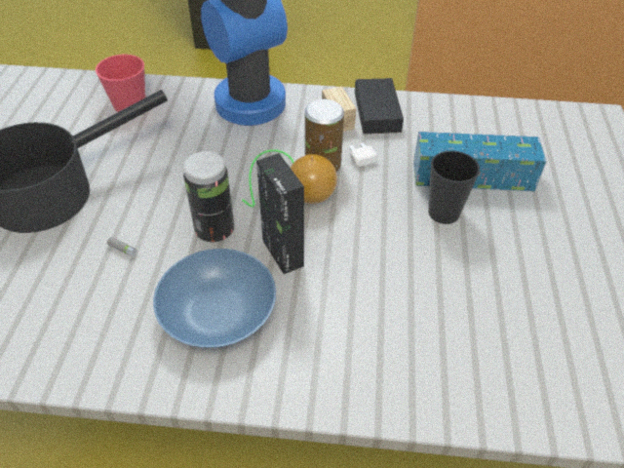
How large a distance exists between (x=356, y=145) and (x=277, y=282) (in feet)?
1.152

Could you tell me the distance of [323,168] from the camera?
38.51 inches

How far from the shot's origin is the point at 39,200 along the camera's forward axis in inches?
36.77

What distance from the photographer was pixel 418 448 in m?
0.759

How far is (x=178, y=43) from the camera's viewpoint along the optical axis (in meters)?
2.566

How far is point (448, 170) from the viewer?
3.228 ft

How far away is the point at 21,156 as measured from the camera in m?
1.052

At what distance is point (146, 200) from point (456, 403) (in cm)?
59.9

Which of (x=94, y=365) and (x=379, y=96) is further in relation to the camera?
(x=379, y=96)

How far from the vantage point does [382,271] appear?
3.045 ft

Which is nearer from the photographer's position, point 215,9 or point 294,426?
point 294,426

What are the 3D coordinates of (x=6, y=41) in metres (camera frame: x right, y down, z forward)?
(-1.301, -0.819, 2.564)

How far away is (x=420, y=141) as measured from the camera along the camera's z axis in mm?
1030

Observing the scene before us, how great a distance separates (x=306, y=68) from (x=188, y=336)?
1.812 m

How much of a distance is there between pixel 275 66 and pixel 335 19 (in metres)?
0.469

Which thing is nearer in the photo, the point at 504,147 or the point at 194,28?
the point at 504,147

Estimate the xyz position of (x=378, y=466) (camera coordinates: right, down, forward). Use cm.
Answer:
(15.0, 52.4, 135.8)
